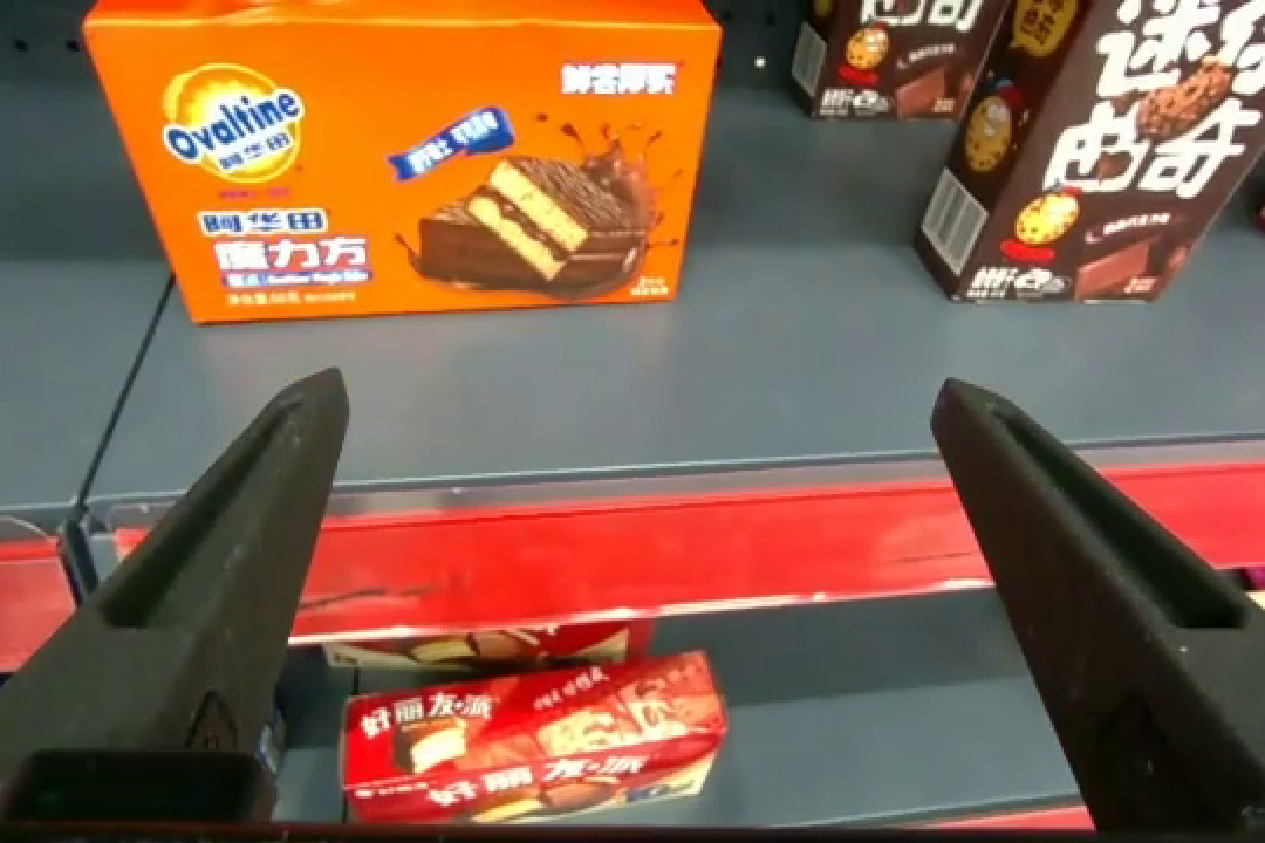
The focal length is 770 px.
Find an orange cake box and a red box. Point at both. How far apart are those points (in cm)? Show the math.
Orange cake box: pixel (415, 155), depth ≈ 23.6 cm
Red box: pixel (544, 745), depth ≈ 50.2 cm
Offset across the image ≈ 29.7 cm
Depth offset = 50.2 - 23.6 = 26.6 cm
Straight-line distance = √(offset across the image² + depth offset²) = √(29.7² + 26.6²) = 39.9 cm
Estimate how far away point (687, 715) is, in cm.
52.0
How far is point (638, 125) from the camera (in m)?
0.24
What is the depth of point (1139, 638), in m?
0.08
